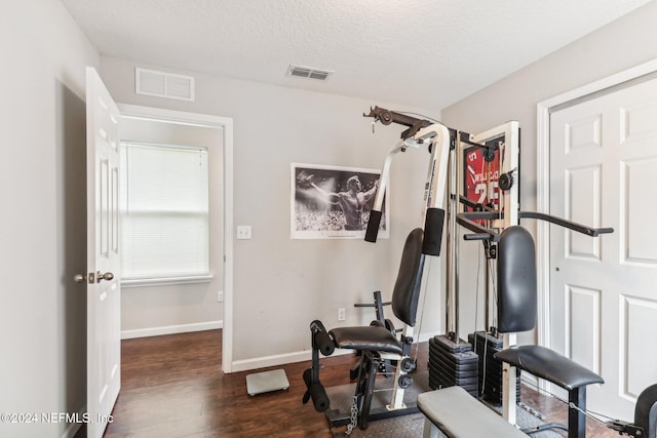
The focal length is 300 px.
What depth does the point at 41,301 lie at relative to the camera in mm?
1441

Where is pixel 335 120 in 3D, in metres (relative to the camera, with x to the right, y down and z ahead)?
(0.06, -0.95, 2.86)

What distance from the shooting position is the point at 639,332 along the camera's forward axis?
5.63 feet

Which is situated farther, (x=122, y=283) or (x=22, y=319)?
(x=122, y=283)

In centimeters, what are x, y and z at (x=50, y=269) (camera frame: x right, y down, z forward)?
(-142, 26, 153)

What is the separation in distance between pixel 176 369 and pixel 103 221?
1.50 m

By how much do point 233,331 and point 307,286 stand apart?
2.42 feet

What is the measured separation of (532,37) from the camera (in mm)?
1953

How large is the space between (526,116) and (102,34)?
309 centimetres

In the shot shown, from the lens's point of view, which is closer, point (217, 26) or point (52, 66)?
point (52, 66)

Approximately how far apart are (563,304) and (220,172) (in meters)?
3.55

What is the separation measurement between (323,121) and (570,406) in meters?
2.58

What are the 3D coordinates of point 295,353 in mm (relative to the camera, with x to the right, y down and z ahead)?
(-305, 1228, 2723)

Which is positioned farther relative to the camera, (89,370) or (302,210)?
(302,210)

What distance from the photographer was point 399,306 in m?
1.93

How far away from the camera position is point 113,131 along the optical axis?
204 cm

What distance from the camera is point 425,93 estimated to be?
9.38 feet

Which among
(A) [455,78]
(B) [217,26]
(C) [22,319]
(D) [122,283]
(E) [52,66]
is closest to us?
(C) [22,319]

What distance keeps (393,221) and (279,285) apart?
132 cm

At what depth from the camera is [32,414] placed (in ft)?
4.40

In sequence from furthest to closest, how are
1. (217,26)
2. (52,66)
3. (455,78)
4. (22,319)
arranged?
(455,78), (217,26), (52,66), (22,319)

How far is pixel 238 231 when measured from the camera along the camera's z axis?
257 cm

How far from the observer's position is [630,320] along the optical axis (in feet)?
5.76
